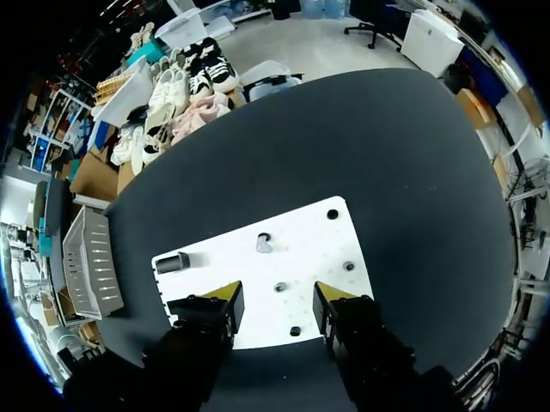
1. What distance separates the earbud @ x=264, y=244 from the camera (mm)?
176 mm
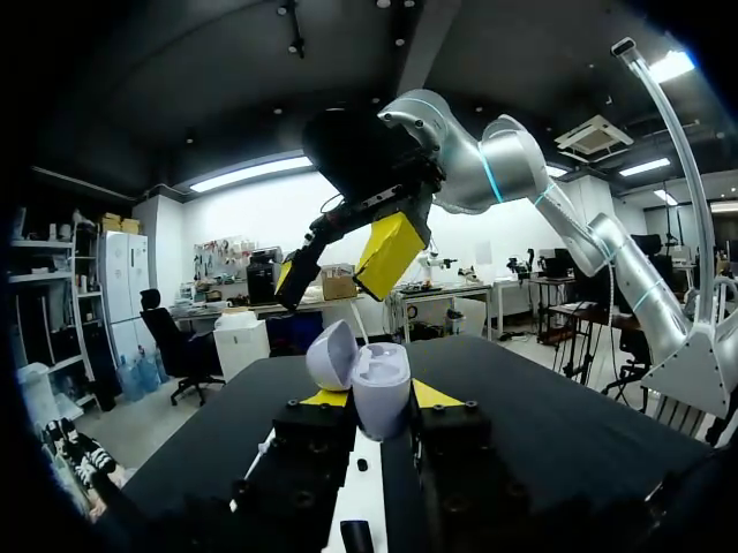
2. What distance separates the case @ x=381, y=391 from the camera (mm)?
103 mm
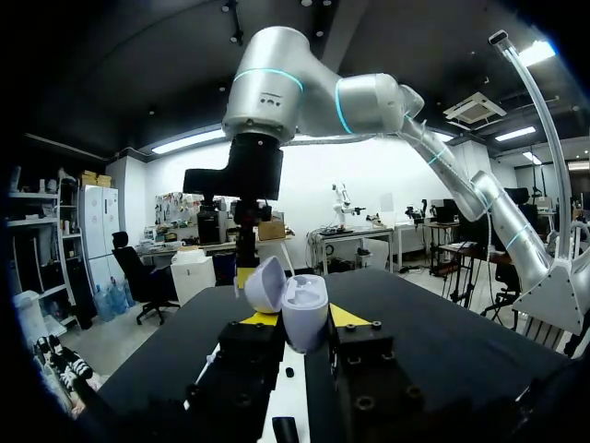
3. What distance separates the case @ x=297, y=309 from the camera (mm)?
101 mm
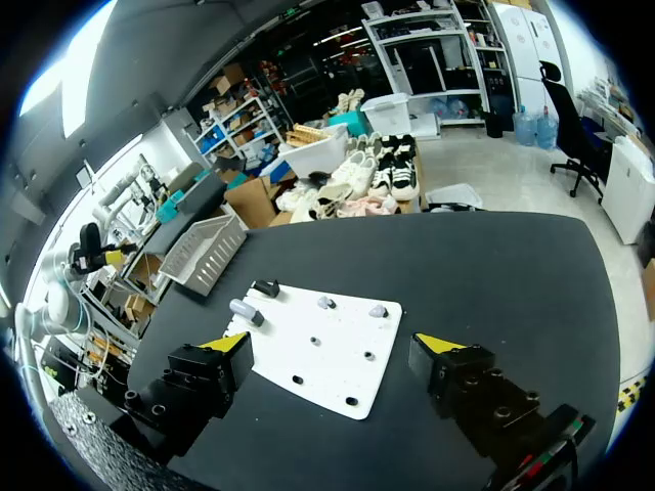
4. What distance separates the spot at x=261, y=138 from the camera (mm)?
3275 mm
